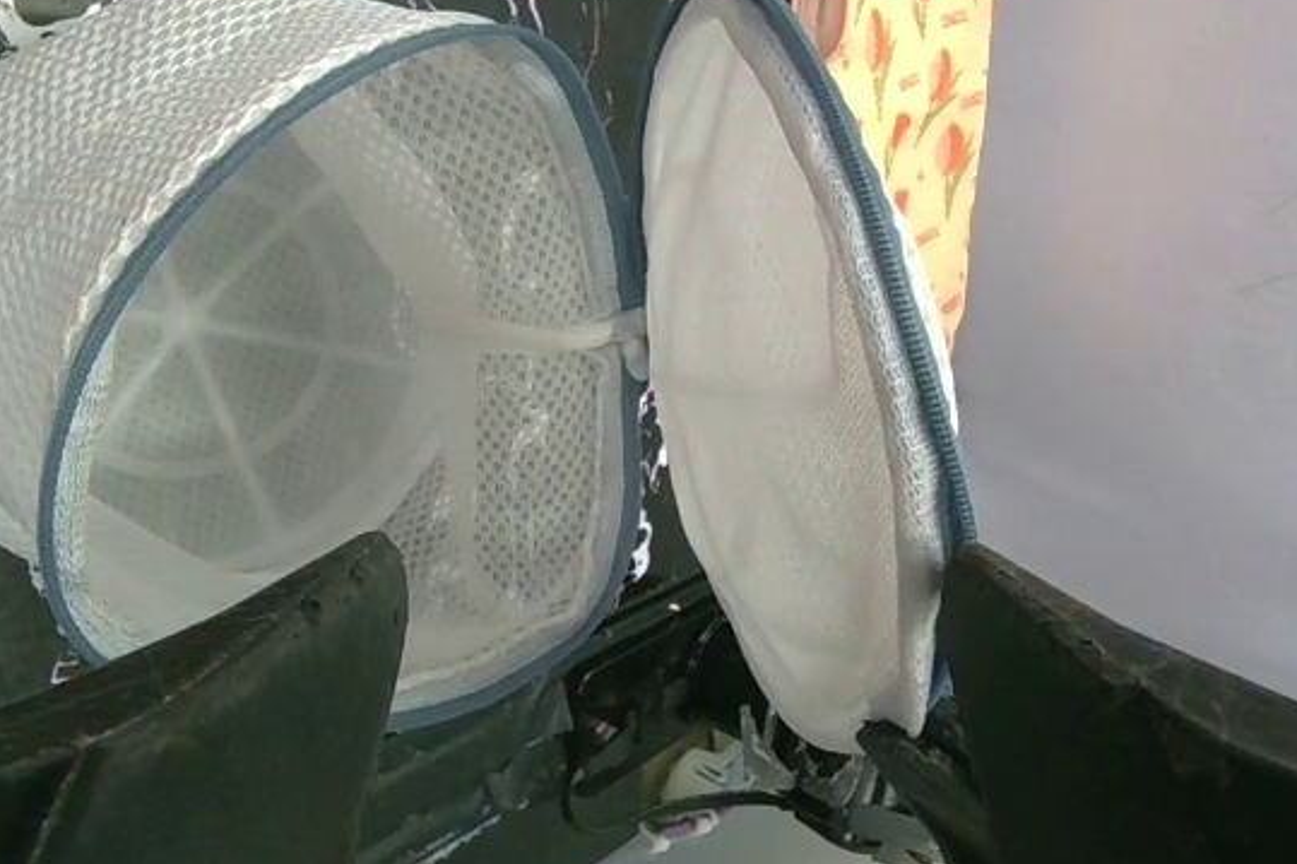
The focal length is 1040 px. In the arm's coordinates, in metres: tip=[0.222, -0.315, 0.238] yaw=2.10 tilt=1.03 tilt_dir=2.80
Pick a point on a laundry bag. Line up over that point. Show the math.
Laundry bag: at (275, 299)
Where the gripper would land: (39, 354)
Gap right in the picture ~ 0.058 m
Gap up in the picture ~ 0.009 m
Picture right, in the arm's axes = (cos(yaw), sin(yaw)) = (cos(2.10), sin(2.10)) = (-0.505, 0.863)
Picture up, in the arm's axes = (-sin(yaw), cos(yaw)) = (-0.863, -0.505)
Move = gap right * picture right + gap up * picture up = 0.058 * (-0.505, 0.863) + 0.009 * (-0.863, -0.505) = (-0.037, 0.046) m
Target = tip + move = (0.222, -0.315) + (-0.037, 0.046) = (0.185, -0.269) m
Length of the move = sqrt((-0.037)**2 + 0.046**2) = 0.059 m
Lined up already (within 0.02 m)? 0.059 >= 0.02, so no
